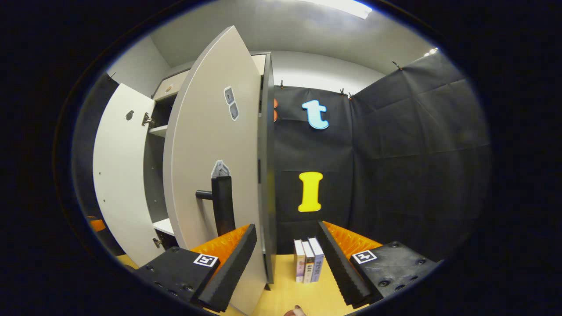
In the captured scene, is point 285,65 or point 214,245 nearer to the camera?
point 214,245

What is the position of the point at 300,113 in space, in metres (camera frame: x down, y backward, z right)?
(-0.406, -0.971, 0.137)

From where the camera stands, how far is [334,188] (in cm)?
91.5

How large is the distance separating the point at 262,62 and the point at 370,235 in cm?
123.0

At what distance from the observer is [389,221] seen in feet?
1.93

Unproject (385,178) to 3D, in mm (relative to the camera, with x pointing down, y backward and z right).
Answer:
(117, -684, 632)

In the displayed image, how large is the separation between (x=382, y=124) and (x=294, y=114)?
0.63m

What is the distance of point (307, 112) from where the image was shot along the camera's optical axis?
3.192ft

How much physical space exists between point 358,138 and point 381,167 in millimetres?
312

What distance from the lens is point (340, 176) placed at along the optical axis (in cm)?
92.6

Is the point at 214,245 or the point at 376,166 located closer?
the point at 214,245

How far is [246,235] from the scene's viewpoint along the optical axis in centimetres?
11.5

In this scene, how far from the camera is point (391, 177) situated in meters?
0.64

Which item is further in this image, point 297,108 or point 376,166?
point 297,108

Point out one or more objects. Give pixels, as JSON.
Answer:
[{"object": "table", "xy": [285, 294]}]

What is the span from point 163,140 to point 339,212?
1.18 m

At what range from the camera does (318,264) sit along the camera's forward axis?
0.39 meters

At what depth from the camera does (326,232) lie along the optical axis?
0.370 ft
